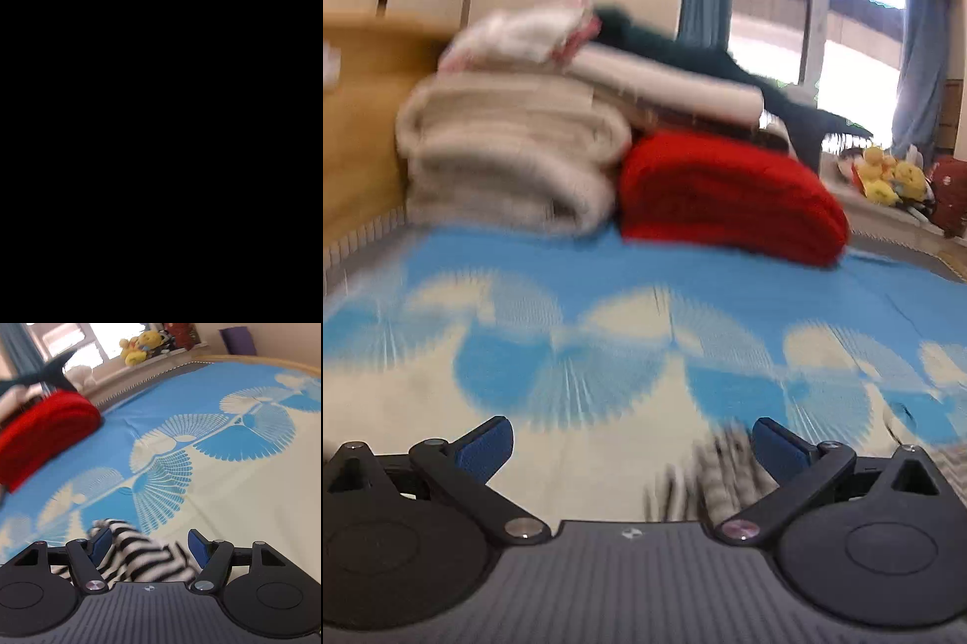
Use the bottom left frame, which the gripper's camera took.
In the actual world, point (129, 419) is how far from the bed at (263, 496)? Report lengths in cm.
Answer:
56.8 cm.
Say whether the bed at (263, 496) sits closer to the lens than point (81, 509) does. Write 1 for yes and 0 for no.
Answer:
1
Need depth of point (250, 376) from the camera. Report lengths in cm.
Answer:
60.2 cm.
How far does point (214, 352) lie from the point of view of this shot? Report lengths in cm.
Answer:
111.4 cm.
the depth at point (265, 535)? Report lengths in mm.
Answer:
206 mm.
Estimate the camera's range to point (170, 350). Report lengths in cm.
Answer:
109.9 cm.
